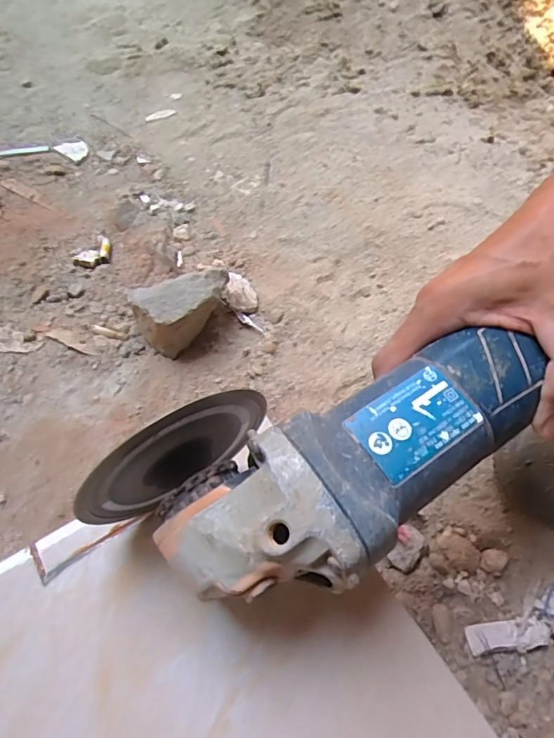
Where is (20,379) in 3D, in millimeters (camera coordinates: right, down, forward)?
(-215, 9, 393)

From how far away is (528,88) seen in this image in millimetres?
640

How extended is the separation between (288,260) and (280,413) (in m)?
0.18

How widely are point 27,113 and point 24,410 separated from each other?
405 mm

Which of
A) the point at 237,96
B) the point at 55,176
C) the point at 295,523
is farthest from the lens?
the point at 237,96

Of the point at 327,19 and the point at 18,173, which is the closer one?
the point at 18,173

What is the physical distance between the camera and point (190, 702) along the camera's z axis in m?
0.21

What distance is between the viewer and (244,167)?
559 mm

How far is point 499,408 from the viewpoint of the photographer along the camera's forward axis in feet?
0.72

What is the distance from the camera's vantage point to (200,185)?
21.64 inches

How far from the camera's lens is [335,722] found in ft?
0.74

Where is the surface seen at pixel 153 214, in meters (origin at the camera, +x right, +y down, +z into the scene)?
(-0.138, -0.172, 0.524)

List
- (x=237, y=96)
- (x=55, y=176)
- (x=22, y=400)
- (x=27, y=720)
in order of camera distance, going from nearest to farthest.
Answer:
(x=27, y=720), (x=22, y=400), (x=55, y=176), (x=237, y=96)

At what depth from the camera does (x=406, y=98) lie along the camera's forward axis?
0.60 meters

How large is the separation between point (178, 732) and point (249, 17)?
78.3 cm

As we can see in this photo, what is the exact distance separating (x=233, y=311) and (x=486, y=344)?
271mm

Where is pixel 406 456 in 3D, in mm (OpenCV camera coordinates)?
(56, 38, 205)

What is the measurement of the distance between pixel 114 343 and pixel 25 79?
43.0 cm

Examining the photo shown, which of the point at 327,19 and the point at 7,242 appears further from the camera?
the point at 327,19

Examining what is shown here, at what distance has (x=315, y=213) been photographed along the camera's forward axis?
0.53 m

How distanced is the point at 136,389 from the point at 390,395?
0.25 meters

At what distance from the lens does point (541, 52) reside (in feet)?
2.12

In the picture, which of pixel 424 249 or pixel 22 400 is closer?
pixel 22 400
